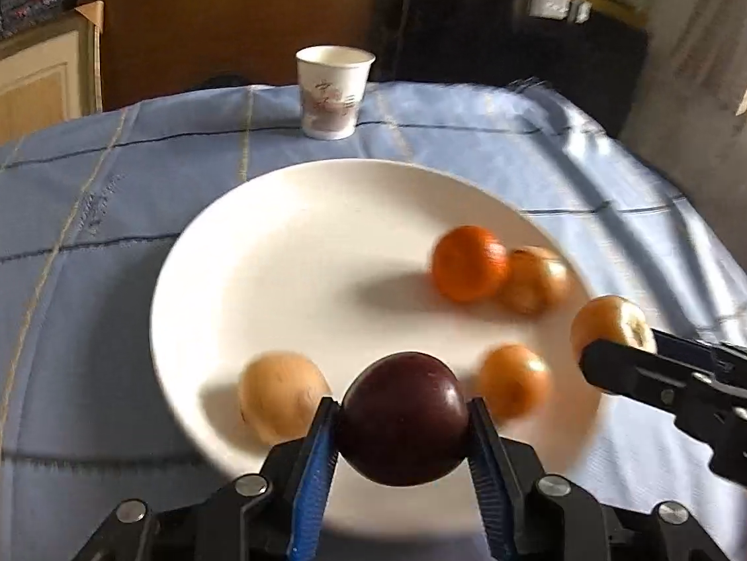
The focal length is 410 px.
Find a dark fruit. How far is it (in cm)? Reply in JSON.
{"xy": [405, 418], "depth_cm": 10.4}
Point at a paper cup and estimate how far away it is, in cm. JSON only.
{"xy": [331, 74], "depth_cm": 32.2}
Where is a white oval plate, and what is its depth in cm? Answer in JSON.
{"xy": [309, 259], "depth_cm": 25.7}
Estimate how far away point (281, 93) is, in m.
0.430
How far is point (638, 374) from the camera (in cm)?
12.8
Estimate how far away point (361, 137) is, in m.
0.394
